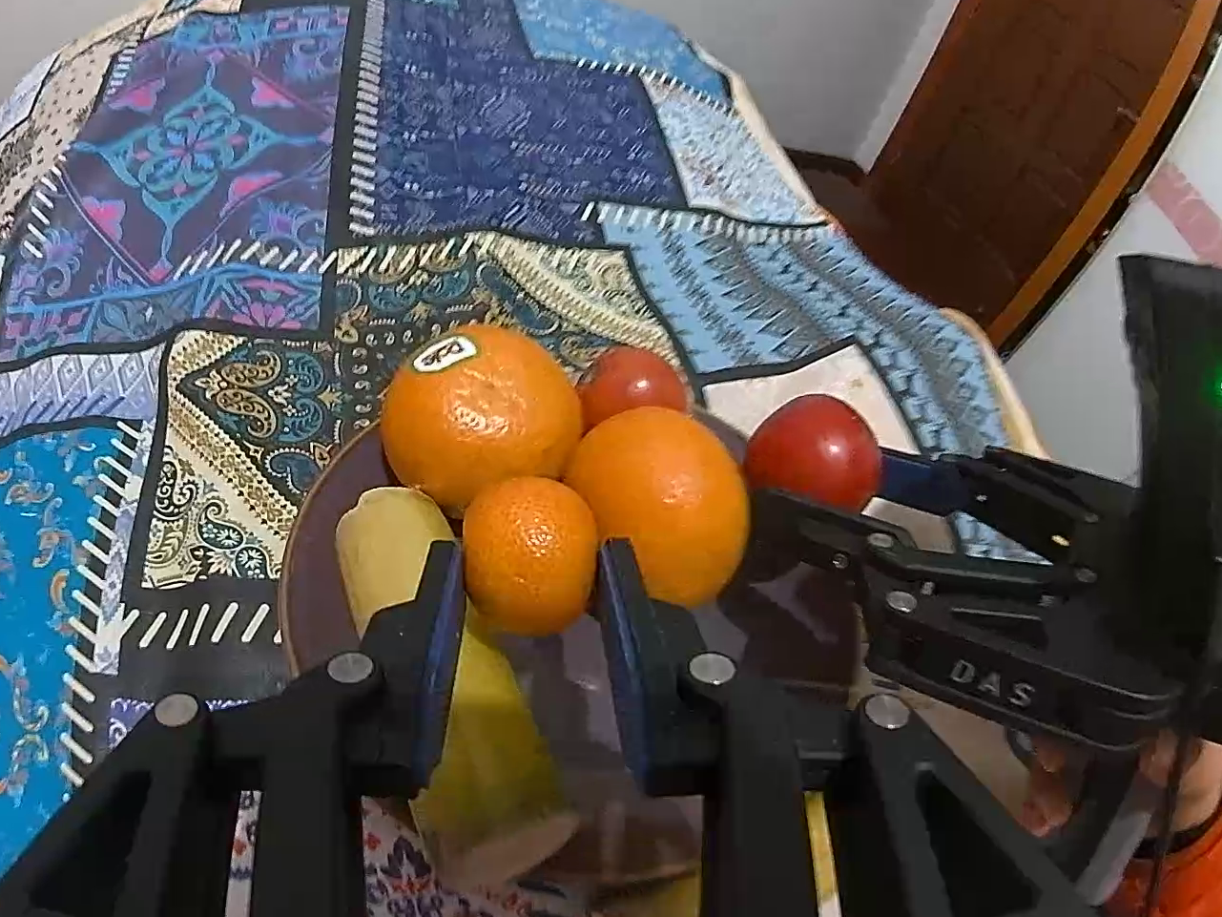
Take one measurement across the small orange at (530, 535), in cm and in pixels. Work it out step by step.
Physical span ~ 3.5 cm
Opposite edges: (524, 477), (541, 637)
Apparent span = sqrt((541 - 524)**2 + (637 - 477)**2) = 161 px
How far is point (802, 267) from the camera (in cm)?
34.4
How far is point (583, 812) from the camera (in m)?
0.134
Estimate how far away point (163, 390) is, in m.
0.211
